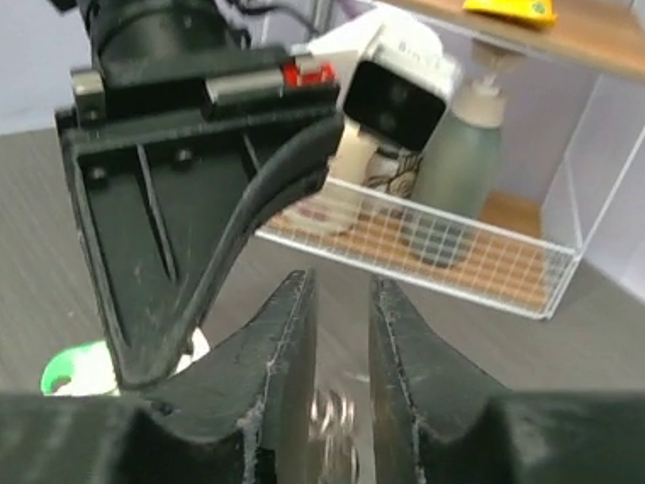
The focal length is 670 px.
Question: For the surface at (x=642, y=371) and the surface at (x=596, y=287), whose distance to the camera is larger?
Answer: The surface at (x=596, y=287).

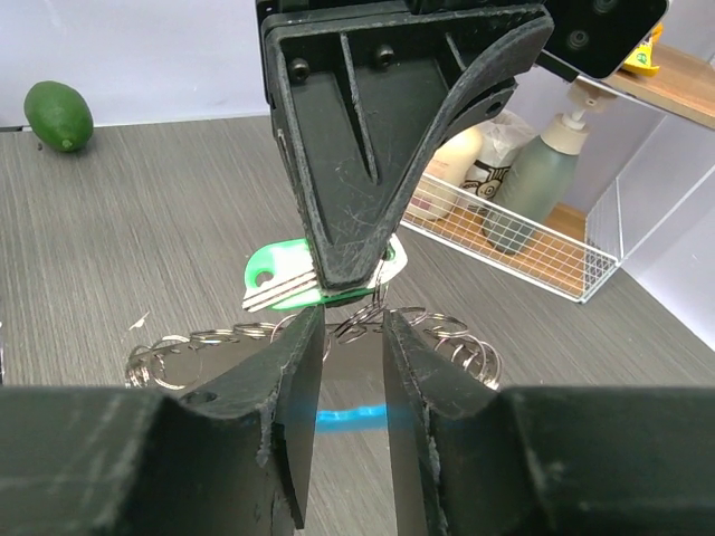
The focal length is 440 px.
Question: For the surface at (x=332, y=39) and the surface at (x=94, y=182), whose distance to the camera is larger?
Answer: The surface at (x=94, y=182).

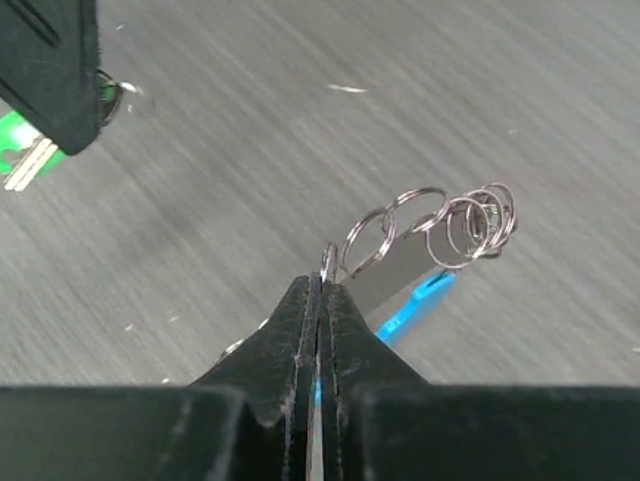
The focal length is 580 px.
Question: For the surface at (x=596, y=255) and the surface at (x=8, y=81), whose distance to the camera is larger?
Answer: The surface at (x=596, y=255).

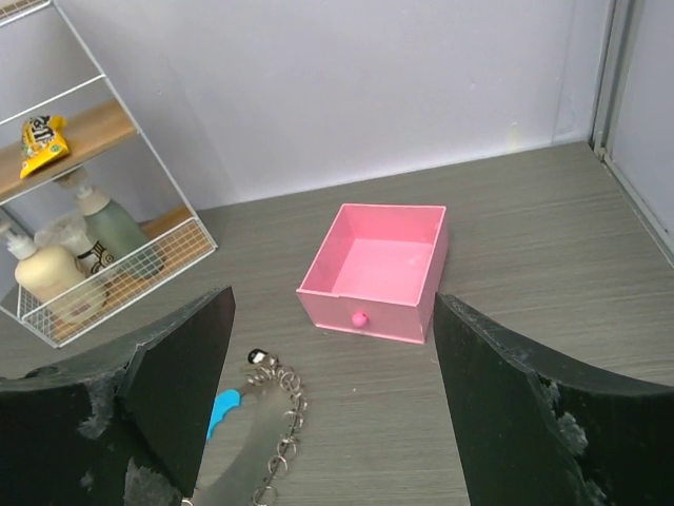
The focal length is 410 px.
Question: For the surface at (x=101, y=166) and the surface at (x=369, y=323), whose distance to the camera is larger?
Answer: The surface at (x=101, y=166).

